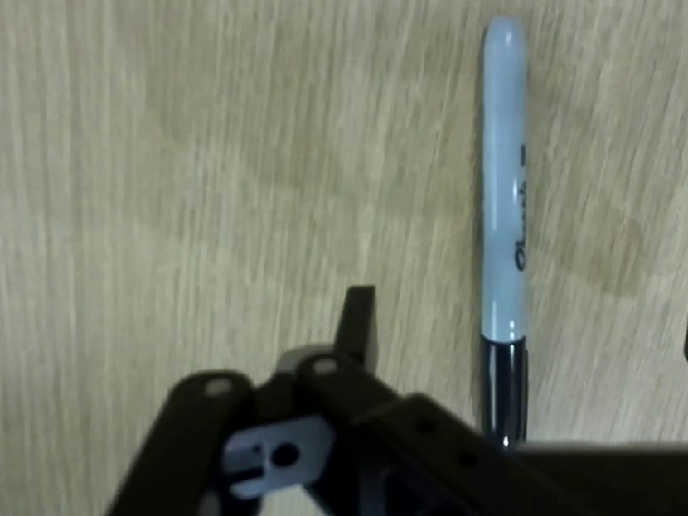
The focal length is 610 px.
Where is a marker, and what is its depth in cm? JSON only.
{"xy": [506, 45], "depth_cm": 14.8}
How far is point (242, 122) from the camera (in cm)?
16.0
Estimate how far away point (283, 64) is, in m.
0.156
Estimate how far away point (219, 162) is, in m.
0.163
